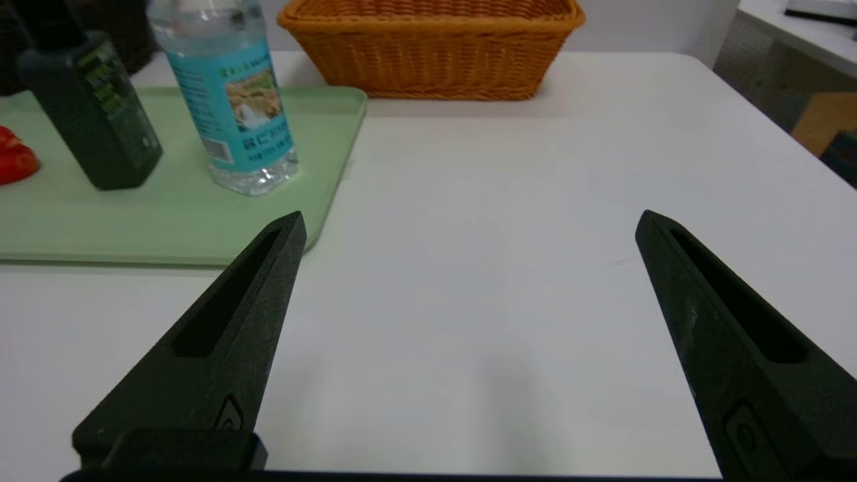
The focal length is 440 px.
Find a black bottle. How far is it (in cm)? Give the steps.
Position in the image: (90, 107)
Edges: (43, 110), (124, 67)
Apparent size = sqrt((124 - 43)^2 + (110 - 67)^2) = 92 px
Real size: about 6.5 cm
Depth = focal length * real size / apparent size = 440 * 6.5 / 92 = 31.1 cm
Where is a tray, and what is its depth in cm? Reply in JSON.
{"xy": [167, 228], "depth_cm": 30.3}
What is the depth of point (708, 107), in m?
0.44
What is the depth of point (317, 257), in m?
0.28
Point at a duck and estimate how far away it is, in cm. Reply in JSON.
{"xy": [13, 156], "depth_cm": 34.3}
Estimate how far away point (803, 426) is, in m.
0.06
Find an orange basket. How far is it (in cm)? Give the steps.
Position in the image: (432, 50)
Edges: (303, 50), (560, 50)
Apparent size = 560 - 303 = 257 px
Real size: about 24.8 cm
Depth = focal length * real size / apparent size = 440 * 24.8 / 257 = 42.5 cm
